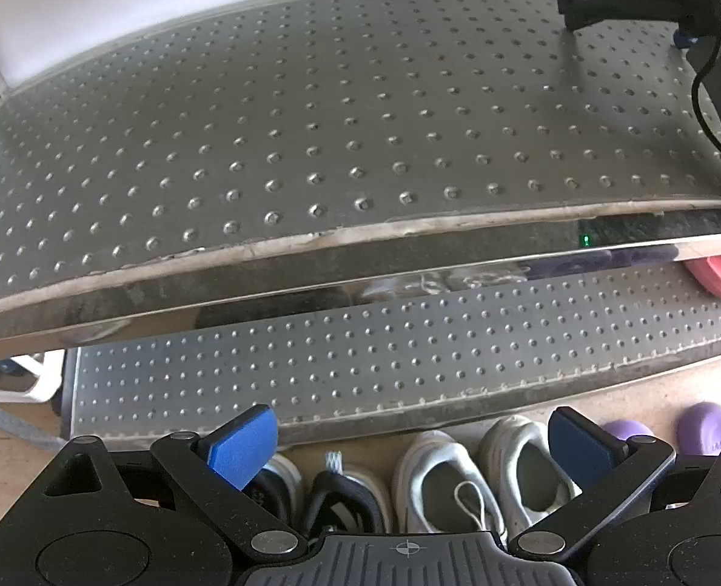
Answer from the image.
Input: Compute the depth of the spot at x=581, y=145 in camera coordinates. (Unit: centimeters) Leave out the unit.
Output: 20.5
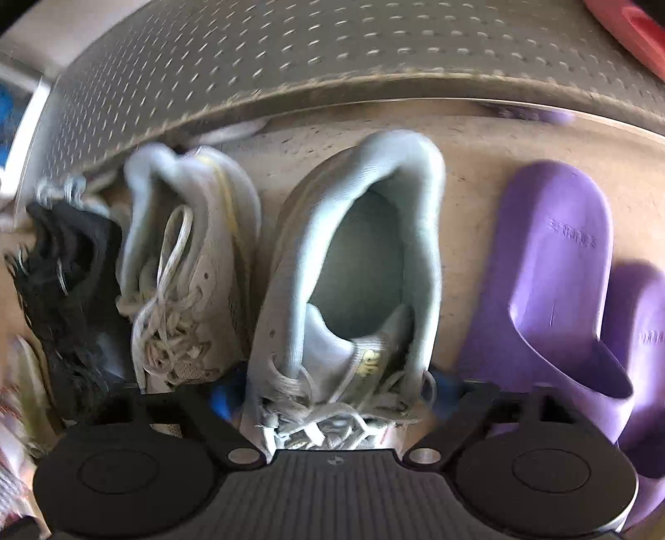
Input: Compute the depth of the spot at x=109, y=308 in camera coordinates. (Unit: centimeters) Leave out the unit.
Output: 17.6
